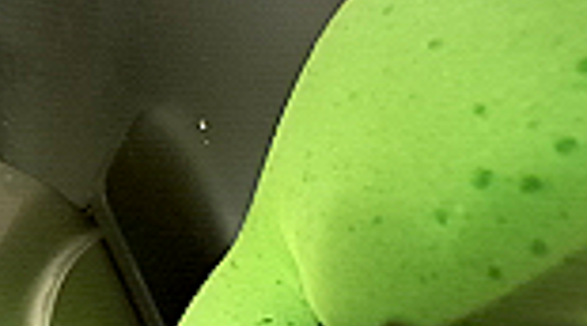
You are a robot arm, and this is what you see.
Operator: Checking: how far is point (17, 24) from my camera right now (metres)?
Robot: Roughly 0.293 m from the viewpoint.
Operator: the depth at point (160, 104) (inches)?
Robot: Point (160, 104) sits about 8.2 in away.
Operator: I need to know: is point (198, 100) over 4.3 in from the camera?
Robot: yes
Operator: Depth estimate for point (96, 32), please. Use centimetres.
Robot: Roughly 26.0 cm.
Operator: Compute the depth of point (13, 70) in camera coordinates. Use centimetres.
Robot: About 29.2 cm from the camera.
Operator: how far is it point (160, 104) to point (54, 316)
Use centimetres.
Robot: About 12.6 cm.
